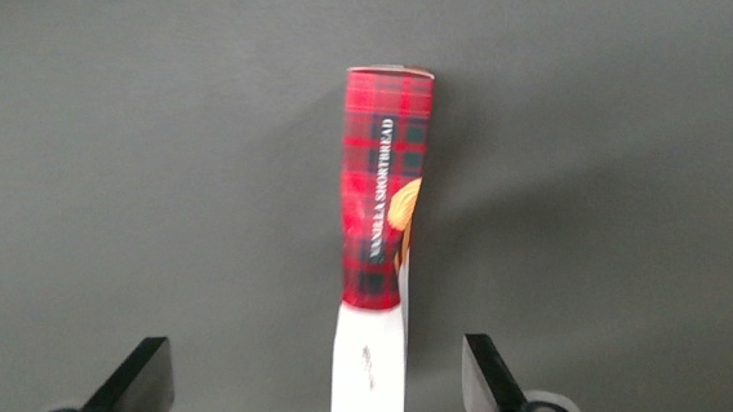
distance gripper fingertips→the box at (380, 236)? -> 90 millimeters from the fingertips.
